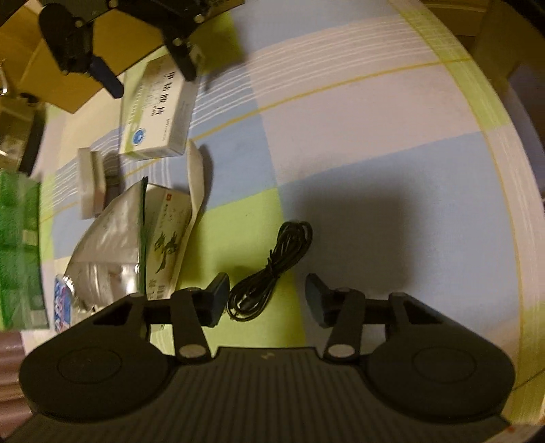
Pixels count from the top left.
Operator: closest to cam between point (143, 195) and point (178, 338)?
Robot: Point (178, 338), it seems.
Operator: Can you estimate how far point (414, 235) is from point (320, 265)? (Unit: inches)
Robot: About 2.6 inches apart.
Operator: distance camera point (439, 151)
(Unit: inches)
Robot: Approximately 5.6 inches.
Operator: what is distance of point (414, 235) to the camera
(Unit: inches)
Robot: Roughly 5.6 inches from the viewpoint.
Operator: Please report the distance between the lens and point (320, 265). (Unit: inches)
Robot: The depth is 6.3 inches.
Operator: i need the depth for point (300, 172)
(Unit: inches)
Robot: Point (300, 172) sits about 6.8 inches away.
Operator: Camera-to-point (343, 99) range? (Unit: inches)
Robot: Its depth is about 6.7 inches.
